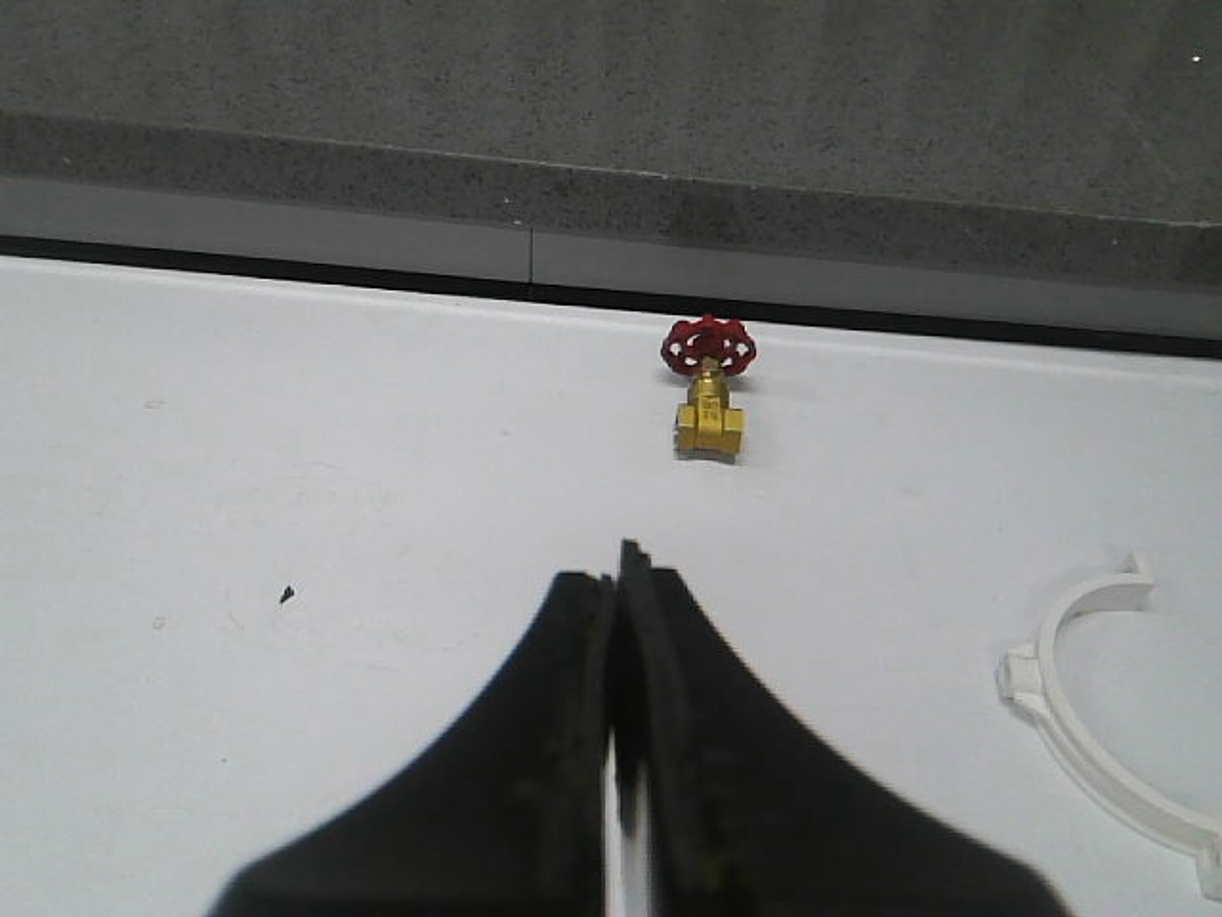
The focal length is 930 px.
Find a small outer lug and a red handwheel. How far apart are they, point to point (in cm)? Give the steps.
Small outer lug: at (1028, 679), depth ≈ 39.1 cm
Red handwheel: at (718, 339), depth ≈ 50.5 cm
Difference in the image plane ≈ 18.9 cm
Depth difference = 50.5 - 39.1 = 11.4 cm
Straight-line distance = √(difference in the image plane² + depth difference²) = √(18.9² + 11.4²) = 22.1 cm
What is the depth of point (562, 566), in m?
0.43
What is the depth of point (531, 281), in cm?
57.7
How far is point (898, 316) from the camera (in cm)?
57.6
